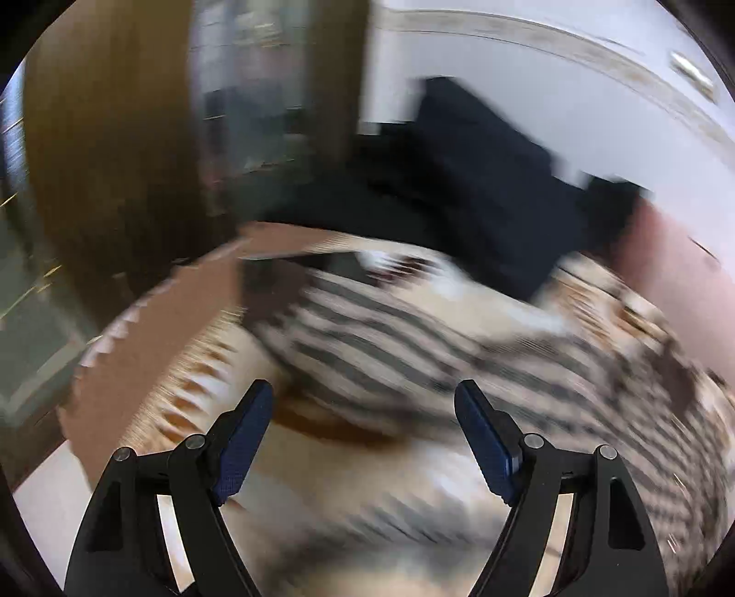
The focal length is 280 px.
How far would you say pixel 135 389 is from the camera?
178 mm

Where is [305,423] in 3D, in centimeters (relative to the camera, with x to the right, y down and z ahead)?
(-4.4, 8.4, 19.3)

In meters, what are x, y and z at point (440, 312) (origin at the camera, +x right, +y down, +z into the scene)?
(0.082, 0.004, 0.303)

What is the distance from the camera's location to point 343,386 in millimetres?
217

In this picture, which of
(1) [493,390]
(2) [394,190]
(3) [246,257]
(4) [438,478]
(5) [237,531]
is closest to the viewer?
(5) [237,531]

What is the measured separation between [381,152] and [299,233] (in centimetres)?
20.6

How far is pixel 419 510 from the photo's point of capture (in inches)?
6.04

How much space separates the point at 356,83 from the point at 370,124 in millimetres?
172

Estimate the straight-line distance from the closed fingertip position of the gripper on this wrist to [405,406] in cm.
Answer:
9.6

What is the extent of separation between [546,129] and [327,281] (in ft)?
2.531

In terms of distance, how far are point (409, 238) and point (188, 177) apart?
0.545 m

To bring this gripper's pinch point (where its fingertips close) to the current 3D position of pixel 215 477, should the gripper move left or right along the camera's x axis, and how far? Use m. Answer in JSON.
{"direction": "left", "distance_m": 0.039}

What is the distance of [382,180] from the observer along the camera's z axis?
0.430m

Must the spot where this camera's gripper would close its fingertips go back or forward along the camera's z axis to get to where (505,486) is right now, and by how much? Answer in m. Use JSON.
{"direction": "back", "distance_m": 0.069}

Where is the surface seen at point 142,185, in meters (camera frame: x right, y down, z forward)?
(-0.490, -0.271, 0.433)

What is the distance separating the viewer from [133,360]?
0.198 meters

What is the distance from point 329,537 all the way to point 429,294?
266 mm

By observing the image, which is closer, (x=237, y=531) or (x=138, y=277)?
(x=237, y=531)

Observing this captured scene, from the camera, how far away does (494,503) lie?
0.523 feet

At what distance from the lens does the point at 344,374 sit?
8.84 inches

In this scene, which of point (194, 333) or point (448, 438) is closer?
point (448, 438)

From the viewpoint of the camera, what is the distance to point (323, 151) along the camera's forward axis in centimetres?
80.1

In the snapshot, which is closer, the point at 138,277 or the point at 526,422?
the point at 526,422

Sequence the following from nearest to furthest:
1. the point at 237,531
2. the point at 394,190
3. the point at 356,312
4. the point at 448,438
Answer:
the point at 237,531
the point at 448,438
the point at 356,312
the point at 394,190

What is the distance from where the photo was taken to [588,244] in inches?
15.61

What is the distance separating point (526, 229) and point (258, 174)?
0.682 metres

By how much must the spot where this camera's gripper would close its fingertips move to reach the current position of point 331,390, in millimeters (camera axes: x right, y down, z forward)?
(-26, 29, 83)
